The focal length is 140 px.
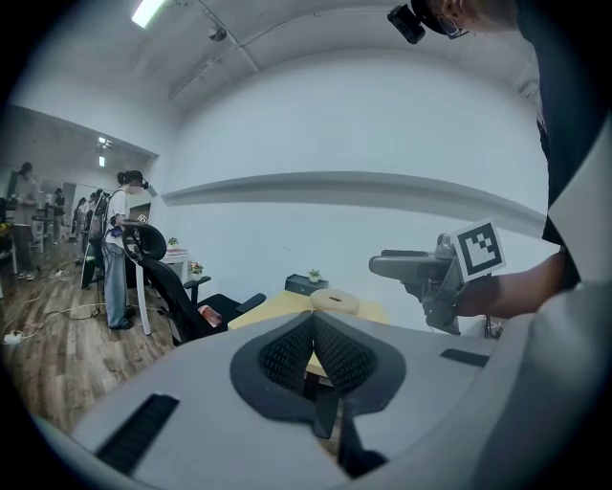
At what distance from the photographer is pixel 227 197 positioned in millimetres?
1237

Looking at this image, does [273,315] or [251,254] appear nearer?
[273,315]

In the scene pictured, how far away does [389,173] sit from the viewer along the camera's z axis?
0.692 meters

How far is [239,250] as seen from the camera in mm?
1170

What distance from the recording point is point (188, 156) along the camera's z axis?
4.329 ft

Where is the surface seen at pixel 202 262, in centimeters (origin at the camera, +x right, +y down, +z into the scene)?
(-112.7, 20.7, 133.2)

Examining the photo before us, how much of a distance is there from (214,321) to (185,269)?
86.0 centimetres

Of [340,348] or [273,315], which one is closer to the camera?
[340,348]

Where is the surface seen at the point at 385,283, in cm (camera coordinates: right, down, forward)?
(48.7, 25.4, 82.6)

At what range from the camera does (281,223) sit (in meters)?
1.052

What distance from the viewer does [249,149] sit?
993 millimetres

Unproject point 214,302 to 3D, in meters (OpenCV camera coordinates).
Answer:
(-0.760, 0.486, 1.007)

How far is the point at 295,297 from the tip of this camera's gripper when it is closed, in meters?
0.731

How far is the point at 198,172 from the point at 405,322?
221.4 cm

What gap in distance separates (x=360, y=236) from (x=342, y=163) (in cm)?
46.1

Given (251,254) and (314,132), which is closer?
(314,132)

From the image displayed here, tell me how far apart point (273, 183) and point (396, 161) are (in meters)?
0.868

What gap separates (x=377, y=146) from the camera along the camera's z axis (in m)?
0.710

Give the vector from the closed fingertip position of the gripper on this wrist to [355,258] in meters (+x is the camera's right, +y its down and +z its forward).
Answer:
(0.291, 0.046, 0.781)

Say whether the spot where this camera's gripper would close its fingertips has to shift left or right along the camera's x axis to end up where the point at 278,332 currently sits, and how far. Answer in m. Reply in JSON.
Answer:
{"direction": "left", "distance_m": 0.025}

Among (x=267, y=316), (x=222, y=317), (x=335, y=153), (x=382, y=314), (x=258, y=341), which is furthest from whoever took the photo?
(x=222, y=317)

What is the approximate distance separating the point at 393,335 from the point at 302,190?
1.040 m

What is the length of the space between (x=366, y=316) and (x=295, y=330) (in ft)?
2.327

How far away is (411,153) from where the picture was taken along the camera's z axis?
2.122ft

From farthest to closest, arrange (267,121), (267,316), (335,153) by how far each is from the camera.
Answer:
(267,121), (335,153), (267,316)

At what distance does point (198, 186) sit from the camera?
1197mm

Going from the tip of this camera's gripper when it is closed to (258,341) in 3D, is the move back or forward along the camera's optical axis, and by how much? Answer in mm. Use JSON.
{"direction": "back", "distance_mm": 43}
